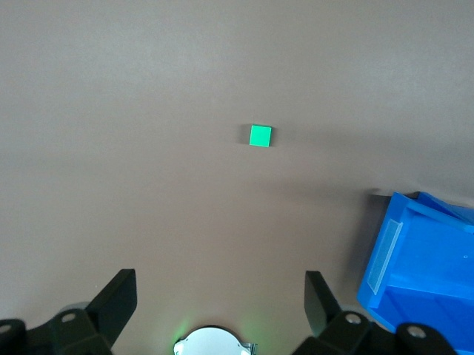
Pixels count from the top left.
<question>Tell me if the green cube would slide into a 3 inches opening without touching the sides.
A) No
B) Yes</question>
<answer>B</answer>
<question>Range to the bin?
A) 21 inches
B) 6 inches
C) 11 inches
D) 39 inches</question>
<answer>A</answer>
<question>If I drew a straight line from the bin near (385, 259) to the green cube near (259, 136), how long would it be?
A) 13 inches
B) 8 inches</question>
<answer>A</answer>
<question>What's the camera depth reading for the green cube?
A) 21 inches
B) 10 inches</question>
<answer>A</answer>
